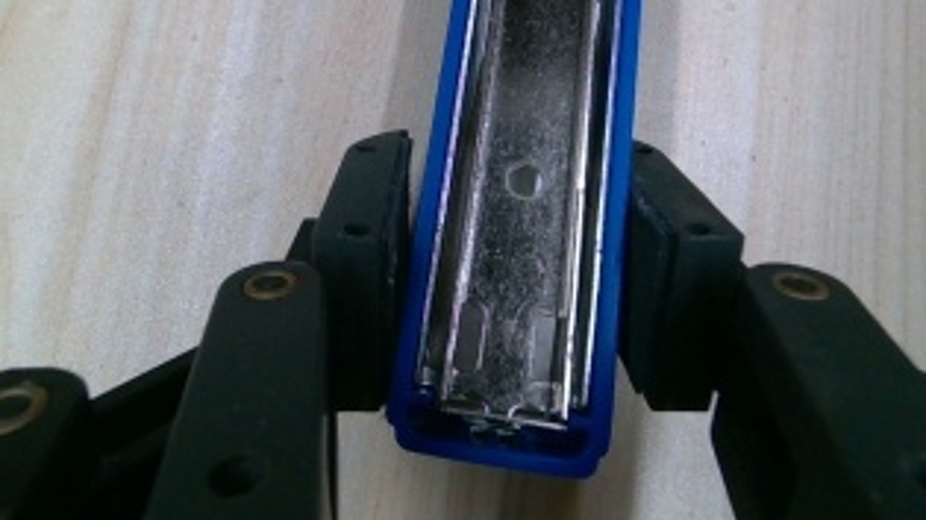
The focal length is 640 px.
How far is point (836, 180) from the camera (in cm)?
11.4
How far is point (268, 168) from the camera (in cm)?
11.5
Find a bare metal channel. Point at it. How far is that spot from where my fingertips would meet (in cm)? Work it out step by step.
Where the fingertips would meet: at (510, 230), depth ≈ 11.4 cm
Bare metal channel: at (512, 286), depth ≈ 8.2 cm
Ahead = object depth - fingertip depth = 8.2 - 11.4 = -3.2 cm
Right of the fingertips ≈ -0.2 cm
Down from the fingertips ≈ 0.5 cm
Straight-line distance = √(ahead² + right² + down²) = √((-3.2)² + (-0.2)² + 0.5²) = 3.2 cm
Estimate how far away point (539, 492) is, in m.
0.102
